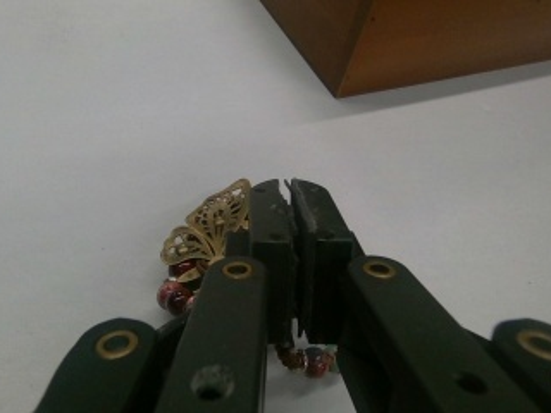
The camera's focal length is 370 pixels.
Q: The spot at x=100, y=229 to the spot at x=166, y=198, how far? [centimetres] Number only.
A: 2.5
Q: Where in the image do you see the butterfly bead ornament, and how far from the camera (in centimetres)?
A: x=209, y=233, 9.9 cm
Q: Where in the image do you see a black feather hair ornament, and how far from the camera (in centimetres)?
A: no black feather hair ornament in this image
